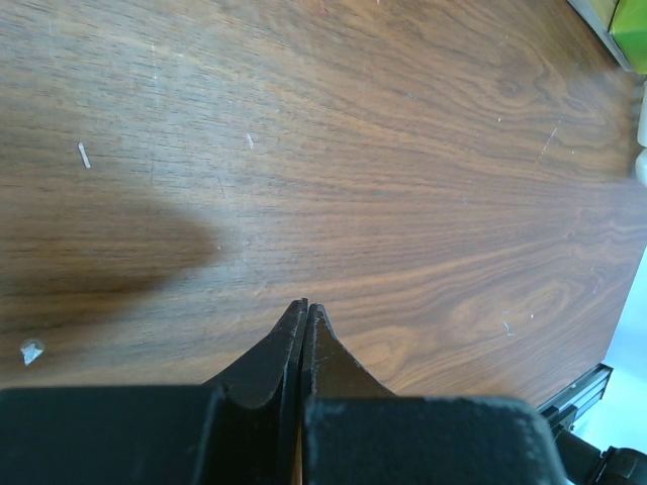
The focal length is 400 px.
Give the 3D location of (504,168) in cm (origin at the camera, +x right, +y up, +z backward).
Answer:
(13.4, 5.9, -30.0)

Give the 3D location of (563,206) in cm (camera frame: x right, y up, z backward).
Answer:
(23.7, 4.0, -39.7)

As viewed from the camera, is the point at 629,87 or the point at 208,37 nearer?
the point at 208,37

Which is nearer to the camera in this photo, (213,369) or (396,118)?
(213,369)

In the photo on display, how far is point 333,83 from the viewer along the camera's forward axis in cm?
18.0

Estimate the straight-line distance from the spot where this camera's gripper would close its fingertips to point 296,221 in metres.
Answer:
0.06

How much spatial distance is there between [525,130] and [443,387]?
0.731 feet

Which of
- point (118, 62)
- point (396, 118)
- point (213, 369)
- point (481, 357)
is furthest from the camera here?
point (481, 357)

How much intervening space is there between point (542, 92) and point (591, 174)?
0.568 feet

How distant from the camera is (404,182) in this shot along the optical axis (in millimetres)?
231

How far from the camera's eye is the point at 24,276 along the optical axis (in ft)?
0.41

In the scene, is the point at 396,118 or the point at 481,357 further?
the point at 481,357

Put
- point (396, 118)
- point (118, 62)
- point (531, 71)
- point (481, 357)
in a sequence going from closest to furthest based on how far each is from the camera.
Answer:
1. point (118, 62)
2. point (396, 118)
3. point (531, 71)
4. point (481, 357)

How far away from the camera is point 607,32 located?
1.034 ft

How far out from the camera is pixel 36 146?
0.12 metres

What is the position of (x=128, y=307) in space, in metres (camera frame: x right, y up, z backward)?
(-0.077, -0.024, -0.150)

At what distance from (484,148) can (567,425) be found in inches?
23.88

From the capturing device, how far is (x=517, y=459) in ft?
0.10

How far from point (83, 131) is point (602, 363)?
3.150ft

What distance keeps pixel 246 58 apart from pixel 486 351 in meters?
0.34

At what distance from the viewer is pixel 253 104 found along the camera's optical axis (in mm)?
159

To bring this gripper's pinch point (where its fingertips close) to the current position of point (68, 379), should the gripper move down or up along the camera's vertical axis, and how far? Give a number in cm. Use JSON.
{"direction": "down", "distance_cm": 2.5}

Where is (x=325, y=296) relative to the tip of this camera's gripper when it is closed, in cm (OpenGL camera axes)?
(0.5, -0.3, -6.8)

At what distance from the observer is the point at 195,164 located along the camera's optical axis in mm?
151

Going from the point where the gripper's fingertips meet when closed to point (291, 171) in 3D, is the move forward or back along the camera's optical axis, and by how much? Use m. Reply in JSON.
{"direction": "forward", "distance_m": 0.031}

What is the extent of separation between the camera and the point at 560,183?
0.38m

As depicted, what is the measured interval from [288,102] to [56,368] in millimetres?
136
